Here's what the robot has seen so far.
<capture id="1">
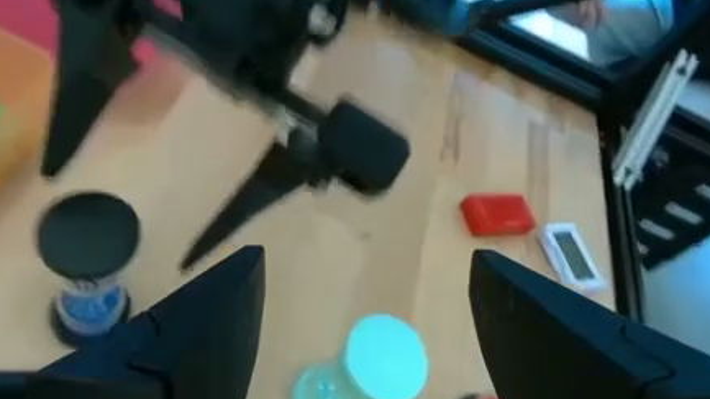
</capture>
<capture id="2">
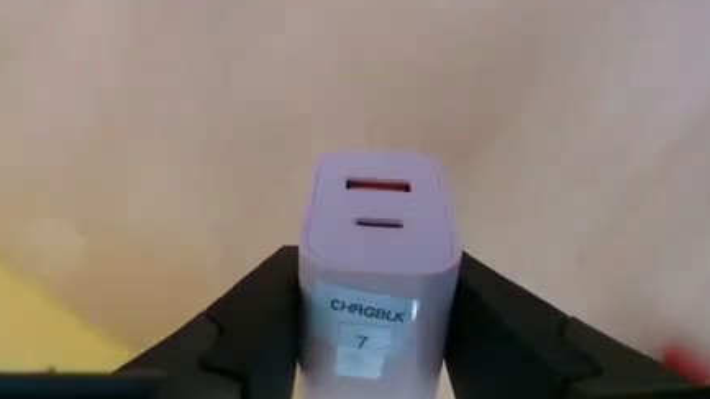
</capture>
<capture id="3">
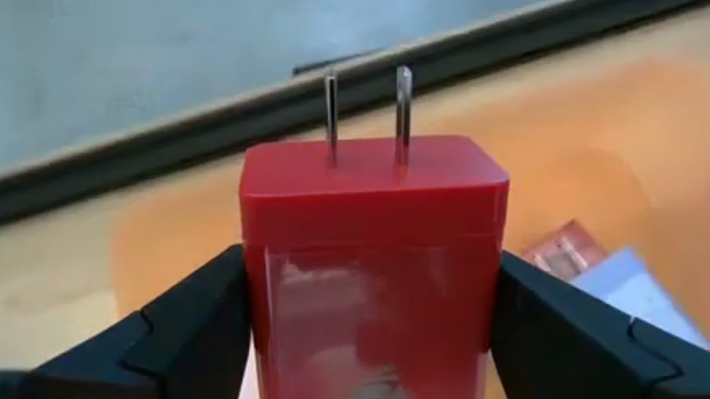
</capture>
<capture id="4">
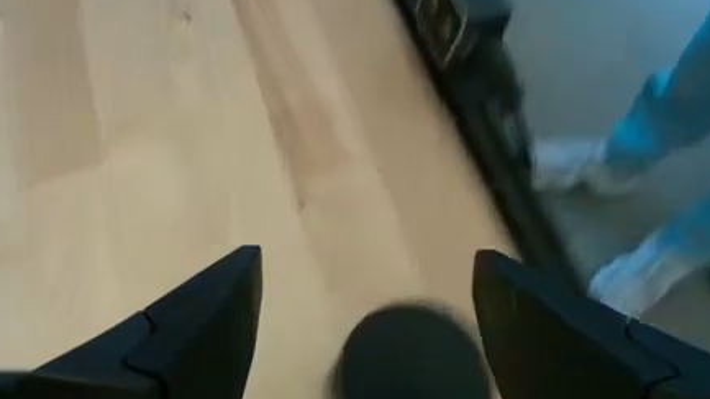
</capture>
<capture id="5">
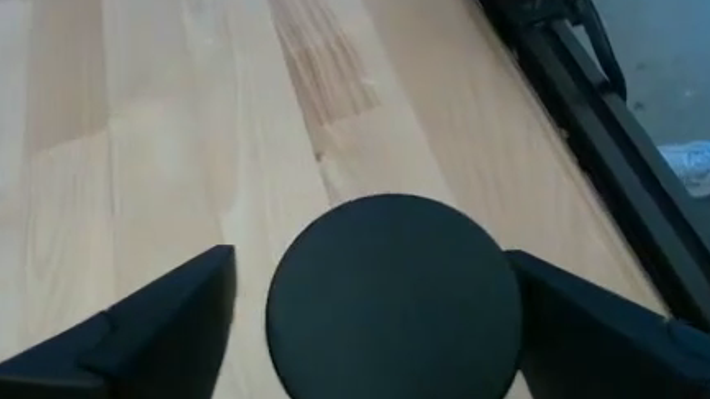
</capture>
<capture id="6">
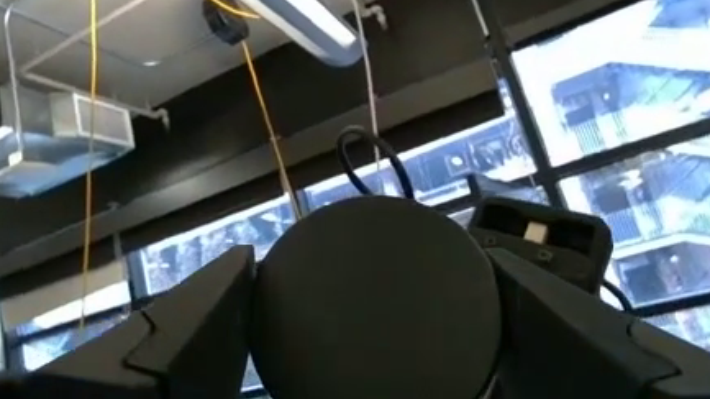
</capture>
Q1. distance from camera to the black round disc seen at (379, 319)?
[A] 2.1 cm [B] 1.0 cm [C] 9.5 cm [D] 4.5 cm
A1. C

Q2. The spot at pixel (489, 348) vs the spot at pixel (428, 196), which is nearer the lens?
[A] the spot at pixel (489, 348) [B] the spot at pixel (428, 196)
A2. A

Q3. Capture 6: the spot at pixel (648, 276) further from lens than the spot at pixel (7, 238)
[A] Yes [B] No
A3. B

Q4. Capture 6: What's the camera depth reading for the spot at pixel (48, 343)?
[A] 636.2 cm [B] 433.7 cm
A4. B

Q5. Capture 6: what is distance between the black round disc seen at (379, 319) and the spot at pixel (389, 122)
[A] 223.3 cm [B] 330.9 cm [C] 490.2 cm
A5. B

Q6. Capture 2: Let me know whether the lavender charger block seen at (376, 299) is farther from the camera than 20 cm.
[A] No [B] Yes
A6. A

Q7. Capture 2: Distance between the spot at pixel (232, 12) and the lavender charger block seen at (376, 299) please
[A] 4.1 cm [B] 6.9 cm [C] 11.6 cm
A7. C

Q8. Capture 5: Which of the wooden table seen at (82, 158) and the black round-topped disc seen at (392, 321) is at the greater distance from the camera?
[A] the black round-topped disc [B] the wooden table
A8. B

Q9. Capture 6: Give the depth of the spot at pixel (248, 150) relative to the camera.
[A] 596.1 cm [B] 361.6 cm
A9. B

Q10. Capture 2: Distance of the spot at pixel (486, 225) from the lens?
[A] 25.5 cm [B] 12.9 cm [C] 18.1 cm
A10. C

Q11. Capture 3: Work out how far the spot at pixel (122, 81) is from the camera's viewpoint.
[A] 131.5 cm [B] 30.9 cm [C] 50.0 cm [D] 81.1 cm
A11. A

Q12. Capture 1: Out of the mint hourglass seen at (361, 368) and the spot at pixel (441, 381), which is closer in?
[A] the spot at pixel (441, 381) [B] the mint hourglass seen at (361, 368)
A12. B

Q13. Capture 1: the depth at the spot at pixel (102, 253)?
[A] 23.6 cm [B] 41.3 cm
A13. A

